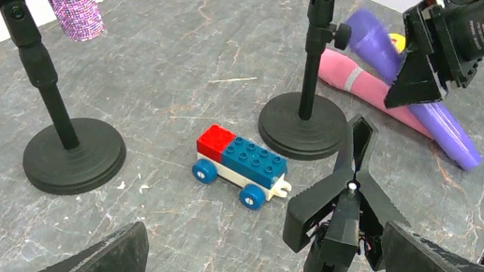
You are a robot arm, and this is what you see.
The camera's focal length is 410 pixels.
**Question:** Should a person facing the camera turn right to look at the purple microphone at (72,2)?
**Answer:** yes

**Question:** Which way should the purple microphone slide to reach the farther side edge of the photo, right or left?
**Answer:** right

